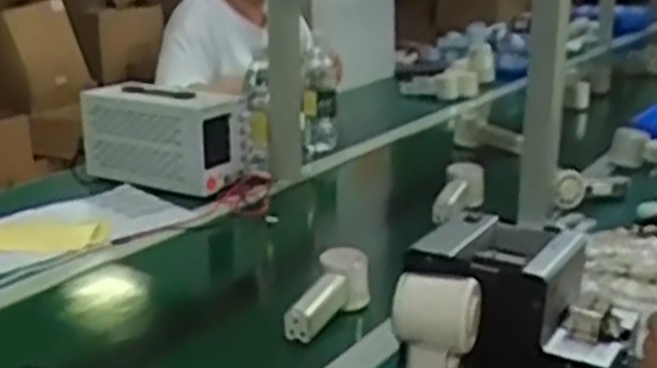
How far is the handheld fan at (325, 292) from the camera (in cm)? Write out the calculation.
Endpoints: (360, 250), (304, 344)
True size ≈ 12.0 cm
Apparent size = √((360 − 304)² + (344 − 250)²) = 109 px
Focal length ≈ 900 px
Depth = focal length × true size ÷ apparent size = 900 × 12.0 ÷ 109 = 99.1 cm
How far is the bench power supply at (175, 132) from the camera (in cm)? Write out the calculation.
Endpoints: (81, 117), (249, 139)
True size ≈ 28.8 cm
Apparent size = √((249 − 81)² + (139 − 117)²) = 169 px
Depth = focal length × true size ÷ apparent size = 900 × 28.8 ÷ 169 = 153.4 cm
